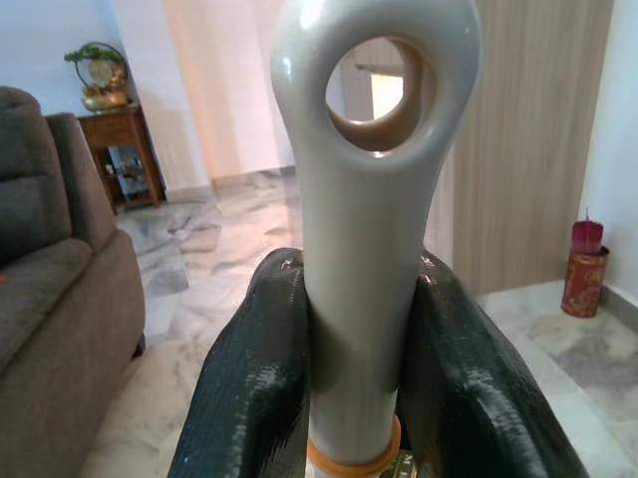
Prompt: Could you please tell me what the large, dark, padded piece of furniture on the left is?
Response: A sofa

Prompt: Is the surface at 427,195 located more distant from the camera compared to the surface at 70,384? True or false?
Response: False.

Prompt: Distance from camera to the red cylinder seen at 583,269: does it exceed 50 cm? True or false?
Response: True.

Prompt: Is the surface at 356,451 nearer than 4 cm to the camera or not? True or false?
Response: False.

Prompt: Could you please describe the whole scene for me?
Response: A pale, glossy object with a round hole through its top is held upright between two dark gripper fingers. Behind it is a room with a marble-look floor, a padded sofa on the left and a small wooden table in the far corner. A red and gold container stands on the floor to the right, near a wood-grain panel.

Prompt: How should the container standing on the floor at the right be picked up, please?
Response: Gently, keeping it upright

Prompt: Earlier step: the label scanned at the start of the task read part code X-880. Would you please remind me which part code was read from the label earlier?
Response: The part code read earlier was X-880.

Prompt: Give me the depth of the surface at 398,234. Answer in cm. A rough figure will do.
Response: 6 cm.

